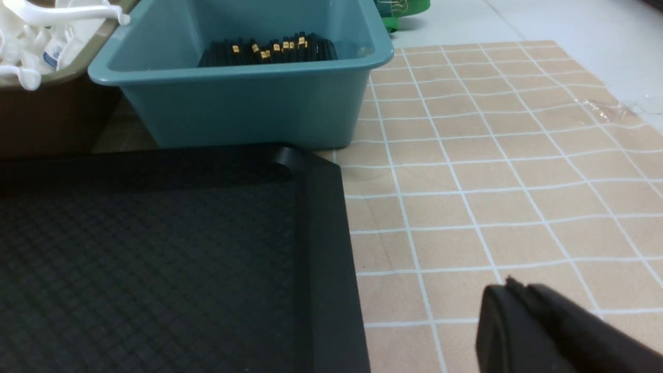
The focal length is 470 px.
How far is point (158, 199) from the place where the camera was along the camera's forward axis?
1.199 ft

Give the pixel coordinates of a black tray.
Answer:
(154, 260)

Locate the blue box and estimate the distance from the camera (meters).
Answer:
(239,108), 0.375 meters

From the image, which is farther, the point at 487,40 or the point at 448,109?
the point at 487,40

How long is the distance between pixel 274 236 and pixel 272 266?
0.029m

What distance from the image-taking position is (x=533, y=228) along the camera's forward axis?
1.089 feet

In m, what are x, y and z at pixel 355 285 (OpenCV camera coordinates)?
(0.013, 0.053, 0.253)

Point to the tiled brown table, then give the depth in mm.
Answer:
(494, 182), 377 mm

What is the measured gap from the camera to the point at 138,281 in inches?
11.74

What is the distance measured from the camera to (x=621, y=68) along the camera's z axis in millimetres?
542

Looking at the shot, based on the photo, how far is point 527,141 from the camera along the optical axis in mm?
423

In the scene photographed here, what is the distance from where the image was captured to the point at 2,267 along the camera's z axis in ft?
1.018

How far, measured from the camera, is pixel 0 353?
10.10 inches

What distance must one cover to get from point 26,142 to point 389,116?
317mm

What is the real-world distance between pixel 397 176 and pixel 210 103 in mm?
158

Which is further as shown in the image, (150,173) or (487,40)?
(487,40)

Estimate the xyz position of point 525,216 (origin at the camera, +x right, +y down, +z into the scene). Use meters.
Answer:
(0.141, 0.022, 0.343)

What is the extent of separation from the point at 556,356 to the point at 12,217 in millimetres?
385

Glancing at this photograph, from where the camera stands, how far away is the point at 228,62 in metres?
0.558
